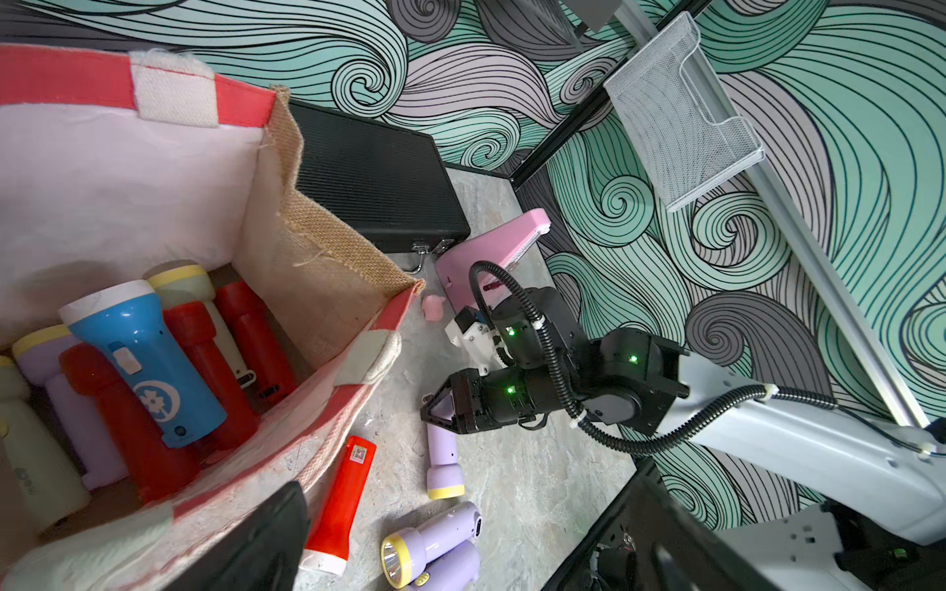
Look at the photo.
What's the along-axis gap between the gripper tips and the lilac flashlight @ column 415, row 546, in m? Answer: Moving straight along its axis, the tool tip reaches the level of the lilac flashlight @ column 415, row 546 after 0.143 meters.
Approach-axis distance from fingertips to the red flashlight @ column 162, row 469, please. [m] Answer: The forward offset of the red flashlight @ column 162, row 469 from the gripper's fingertips along the approach axis is 0.107 meters.
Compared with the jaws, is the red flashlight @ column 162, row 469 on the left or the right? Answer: The red flashlight @ column 162, row 469 lies to the gripper's left.
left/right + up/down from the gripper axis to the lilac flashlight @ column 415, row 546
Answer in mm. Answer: To center the lilac flashlight @ column 415, row 546 on the tool axis, the gripper moves 55 millimeters to the left and 291 millimeters down.
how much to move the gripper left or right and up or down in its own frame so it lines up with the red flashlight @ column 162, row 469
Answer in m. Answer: The in-plane displacement from the gripper axis to the red flashlight @ column 162, row 469 amounts to 0.230 meters to the left and 0.130 meters down.
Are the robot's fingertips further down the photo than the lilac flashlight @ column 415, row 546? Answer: No.
